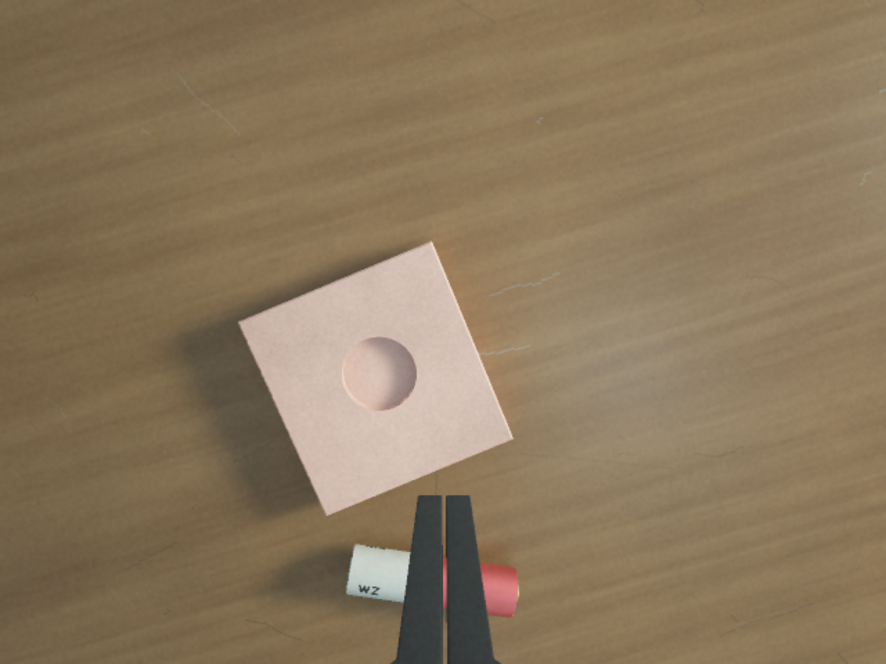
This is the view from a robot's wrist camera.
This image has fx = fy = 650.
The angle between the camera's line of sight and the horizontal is 84°.
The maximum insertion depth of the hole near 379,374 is 0.4 cm.
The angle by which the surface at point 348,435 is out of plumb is 90°.
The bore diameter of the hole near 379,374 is 2.1 cm.
